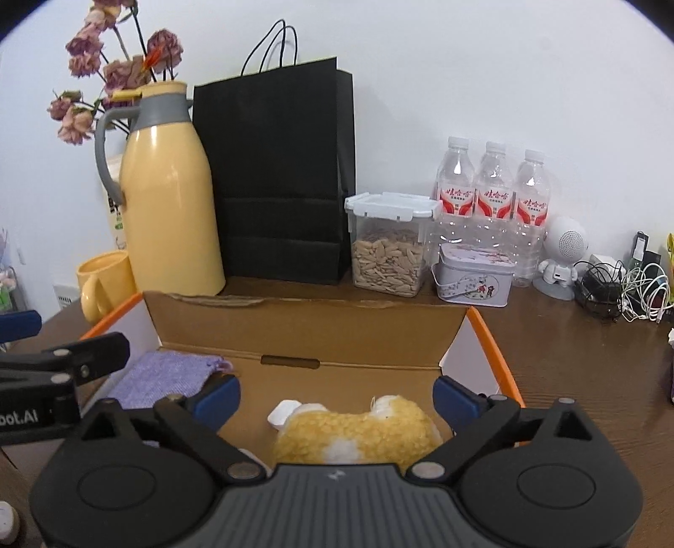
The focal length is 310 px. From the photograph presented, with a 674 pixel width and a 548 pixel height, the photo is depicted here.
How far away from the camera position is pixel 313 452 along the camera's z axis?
5.83 inches

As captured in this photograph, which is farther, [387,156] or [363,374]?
[387,156]

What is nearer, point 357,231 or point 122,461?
point 122,461

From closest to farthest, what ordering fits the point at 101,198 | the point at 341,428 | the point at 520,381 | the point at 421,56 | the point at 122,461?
the point at 122,461 → the point at 341,428 → the point at 520,381 → the point at 421,56 → the point at 101,198

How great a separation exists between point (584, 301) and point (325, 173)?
463 mm

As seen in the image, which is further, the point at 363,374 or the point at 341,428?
the point at 363,374

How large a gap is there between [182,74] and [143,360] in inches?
22.65

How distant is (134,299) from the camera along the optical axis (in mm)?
273

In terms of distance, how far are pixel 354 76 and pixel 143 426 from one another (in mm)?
544

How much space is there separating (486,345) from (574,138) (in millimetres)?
458

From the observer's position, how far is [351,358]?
0.295 metres

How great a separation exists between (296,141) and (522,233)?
36.6 centimetres

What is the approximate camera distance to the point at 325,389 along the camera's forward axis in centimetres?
27.1

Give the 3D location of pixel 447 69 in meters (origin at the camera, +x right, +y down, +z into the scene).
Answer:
(0.176, -0.376, 0.376)

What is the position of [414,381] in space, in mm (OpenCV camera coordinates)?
(70, 71, 277)

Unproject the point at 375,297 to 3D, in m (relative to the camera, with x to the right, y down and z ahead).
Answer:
(0.052, -0.009, 0.432)

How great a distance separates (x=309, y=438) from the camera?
0.509 feet

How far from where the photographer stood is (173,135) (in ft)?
1.034

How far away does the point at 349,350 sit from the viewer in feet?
0.952

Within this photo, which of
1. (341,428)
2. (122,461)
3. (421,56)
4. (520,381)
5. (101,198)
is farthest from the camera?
(101,198)

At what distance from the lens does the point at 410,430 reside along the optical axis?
6.52 inches

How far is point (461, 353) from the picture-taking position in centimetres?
24.9

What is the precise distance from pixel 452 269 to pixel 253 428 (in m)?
0.314
